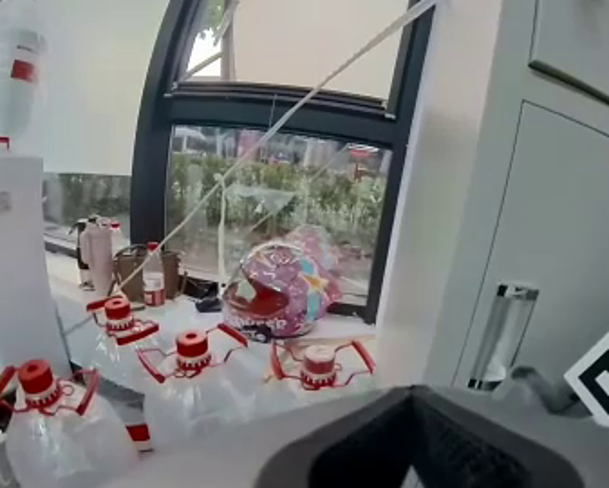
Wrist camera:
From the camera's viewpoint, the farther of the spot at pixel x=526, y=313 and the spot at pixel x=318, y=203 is the spot at pixel x=318, y=203.
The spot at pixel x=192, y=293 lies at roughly 105.5 centimeters from the camera.
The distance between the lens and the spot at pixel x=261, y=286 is 77.2 centimeters.
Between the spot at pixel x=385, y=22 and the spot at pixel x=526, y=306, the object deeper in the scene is the spot at pixel x=385, y=22.
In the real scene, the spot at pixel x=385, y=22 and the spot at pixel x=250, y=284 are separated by 100.5 centimeters, point to point.
